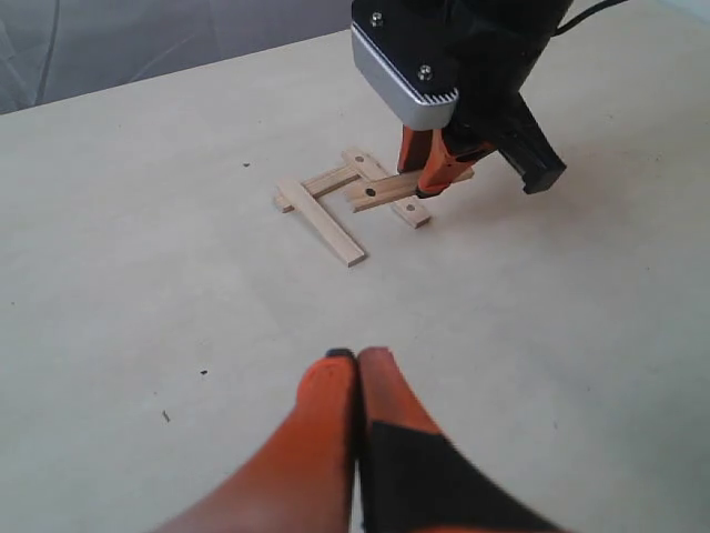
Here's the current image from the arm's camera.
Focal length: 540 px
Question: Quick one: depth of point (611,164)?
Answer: About 21.7 inches.

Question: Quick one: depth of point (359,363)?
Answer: About 4.2 inches.

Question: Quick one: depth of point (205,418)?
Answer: About 13.7 inches.

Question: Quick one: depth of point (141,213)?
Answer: About 18.6 inches.

